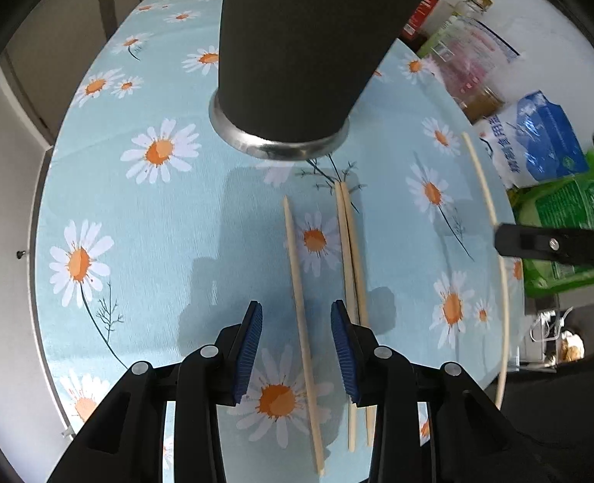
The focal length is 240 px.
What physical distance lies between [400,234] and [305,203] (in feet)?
0.26

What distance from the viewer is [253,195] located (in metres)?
0.15

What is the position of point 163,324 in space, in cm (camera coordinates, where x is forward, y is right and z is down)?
(11.7, -7.8, 4.8)

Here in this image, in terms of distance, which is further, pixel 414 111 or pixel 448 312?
pixel 414 111

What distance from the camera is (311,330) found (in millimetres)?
137

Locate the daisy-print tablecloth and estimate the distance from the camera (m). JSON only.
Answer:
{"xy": [151, 230], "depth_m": 0.130}

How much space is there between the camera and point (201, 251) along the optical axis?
0.14 m

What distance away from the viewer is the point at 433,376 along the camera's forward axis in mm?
66

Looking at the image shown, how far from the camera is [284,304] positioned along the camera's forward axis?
13.8cm

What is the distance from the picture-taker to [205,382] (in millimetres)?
61

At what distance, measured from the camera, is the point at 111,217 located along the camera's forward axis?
0.408ft

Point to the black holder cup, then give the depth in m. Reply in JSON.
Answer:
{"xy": [298, 60], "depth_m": 0.093}

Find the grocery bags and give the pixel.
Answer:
[544, 145]

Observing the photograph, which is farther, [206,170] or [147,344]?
[206,170]

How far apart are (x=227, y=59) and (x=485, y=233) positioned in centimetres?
28.7

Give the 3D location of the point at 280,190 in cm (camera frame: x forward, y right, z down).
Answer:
(15.8, -1.1, -3.4)

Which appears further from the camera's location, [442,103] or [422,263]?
[442,103]

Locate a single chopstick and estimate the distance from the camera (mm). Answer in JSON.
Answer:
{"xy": [301, 321], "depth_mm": 137}

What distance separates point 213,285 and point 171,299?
0.090 ft

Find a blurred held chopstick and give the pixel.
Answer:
(490,205)

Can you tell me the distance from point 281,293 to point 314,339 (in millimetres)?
35

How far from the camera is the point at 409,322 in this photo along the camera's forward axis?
6.03 inches
